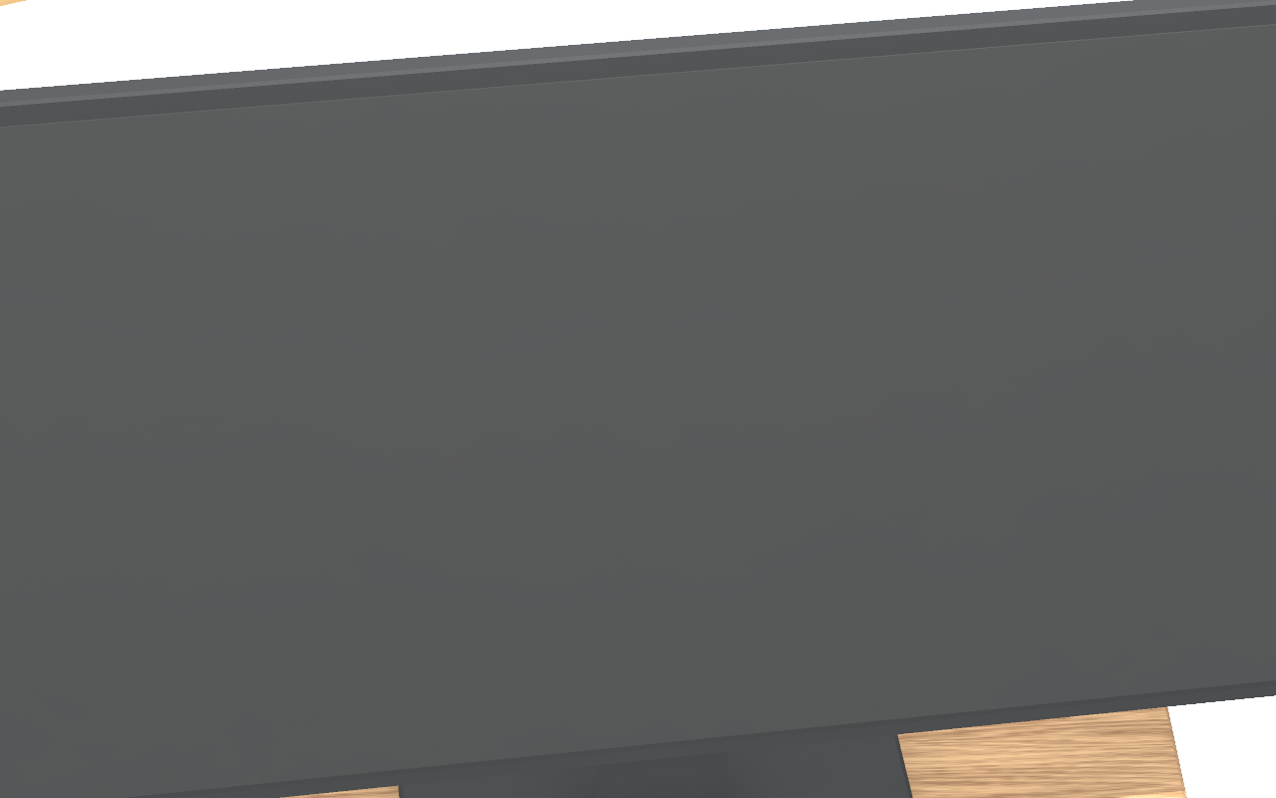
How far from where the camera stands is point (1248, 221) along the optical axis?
1.016 m

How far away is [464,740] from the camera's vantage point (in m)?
1.163

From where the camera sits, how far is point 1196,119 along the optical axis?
97.9 centimetres

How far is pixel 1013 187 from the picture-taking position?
99.0cm

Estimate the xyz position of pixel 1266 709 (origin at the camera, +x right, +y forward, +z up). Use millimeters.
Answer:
(504, 2330, -249)

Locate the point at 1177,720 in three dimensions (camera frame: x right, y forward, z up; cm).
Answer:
(43.2, 232.2, -25.7)

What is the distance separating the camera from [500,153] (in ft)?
3.118

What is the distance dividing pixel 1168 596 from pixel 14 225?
484 millimetres

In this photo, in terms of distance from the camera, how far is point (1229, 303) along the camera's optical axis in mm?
1044

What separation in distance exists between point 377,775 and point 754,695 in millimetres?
155

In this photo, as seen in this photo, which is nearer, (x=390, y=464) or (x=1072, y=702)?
(x=390, y=464)

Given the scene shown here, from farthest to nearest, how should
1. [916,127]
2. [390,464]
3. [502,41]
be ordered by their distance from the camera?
[502,41]
[390,464]
[916,127]

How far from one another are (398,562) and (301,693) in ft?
0.269

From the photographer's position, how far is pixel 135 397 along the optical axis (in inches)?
39.63

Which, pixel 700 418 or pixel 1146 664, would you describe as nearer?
pixel 700 418

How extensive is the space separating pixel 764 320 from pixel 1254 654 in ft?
0.984

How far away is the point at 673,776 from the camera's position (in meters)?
1.213

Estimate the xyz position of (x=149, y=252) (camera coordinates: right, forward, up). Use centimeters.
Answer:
(-16.2, 96.1, 4.8)

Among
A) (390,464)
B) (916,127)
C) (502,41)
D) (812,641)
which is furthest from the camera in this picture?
(502,41)

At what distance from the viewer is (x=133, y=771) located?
3.772 ft

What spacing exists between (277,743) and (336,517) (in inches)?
5.18

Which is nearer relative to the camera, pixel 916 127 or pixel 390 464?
pixel 916 127

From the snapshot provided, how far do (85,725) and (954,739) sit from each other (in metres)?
0.390
